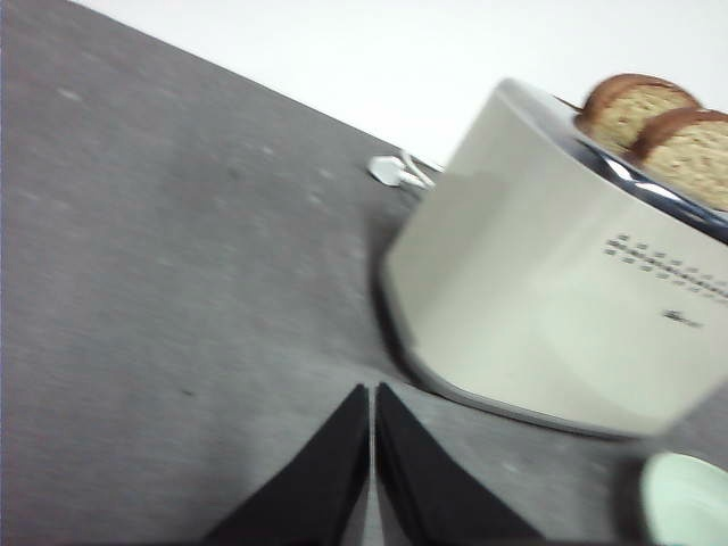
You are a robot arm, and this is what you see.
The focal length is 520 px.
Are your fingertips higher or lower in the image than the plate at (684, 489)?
higher
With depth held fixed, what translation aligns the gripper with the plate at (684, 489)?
right by 9.3 in / down by 8.8 in
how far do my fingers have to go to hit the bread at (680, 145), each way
right by 6.8 in / up by 1.4 in / forward by 7.7 in
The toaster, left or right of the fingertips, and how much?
right by 3.8 in
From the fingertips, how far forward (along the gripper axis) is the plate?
8.2 in
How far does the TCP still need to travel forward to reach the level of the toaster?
6.1 in
